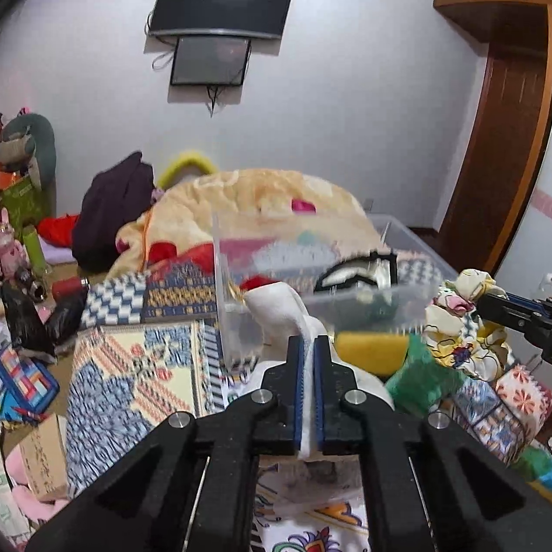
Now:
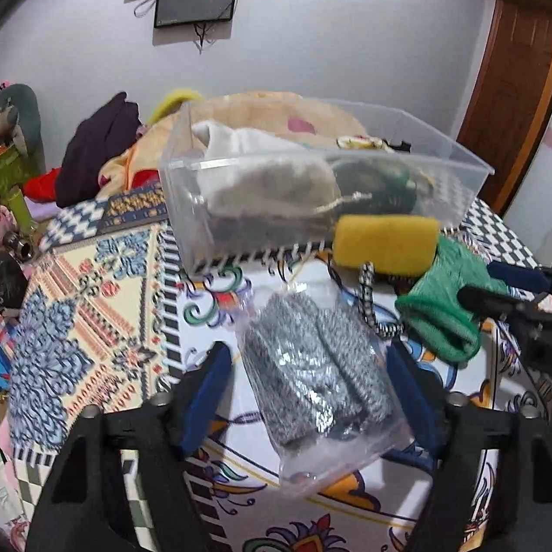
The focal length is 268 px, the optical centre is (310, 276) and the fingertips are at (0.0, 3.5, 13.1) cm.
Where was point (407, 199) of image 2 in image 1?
[390, 309]
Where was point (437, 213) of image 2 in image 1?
[415, 313]
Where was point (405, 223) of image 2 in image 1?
[385, 338]
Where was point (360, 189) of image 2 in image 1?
[356, 303]
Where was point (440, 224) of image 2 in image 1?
[417, 322]
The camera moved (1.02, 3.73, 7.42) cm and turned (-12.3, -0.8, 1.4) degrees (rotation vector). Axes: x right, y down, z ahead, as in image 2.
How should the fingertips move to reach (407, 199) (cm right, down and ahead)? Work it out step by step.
In image 1: (390, 309)
Lens distortion: too large to triangulate
Depth ≈ 18.6 cm
Right of the camera ≈ 7.3 cm
Down from the camera ≈ -5.8 cm
From the fingertips = (right, down, depth) - fingertips = (7.3, -5.8, 18.6) - (0.0, 3.5, 13.1) = (7.3, -9.3, 5.5) cm
If I closed now, would that point be between the fingertips? no
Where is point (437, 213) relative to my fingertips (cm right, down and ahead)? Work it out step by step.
In image 1: (415, 313)
Lens distortion: too large to triangulate
Depth ≈ 21.2 cm
Right of the camera ≈ 11.1 cm
Down from the camera ≈ -5.5 cm
From the fingertips = (right, down, depth) - fingertips = (11.1, -5.5, 21.2) - (0.0, 3.5, 13.1) = (11.1, -9.0, 8.1) cm
If I closed now, would that point be between the fingertips? no
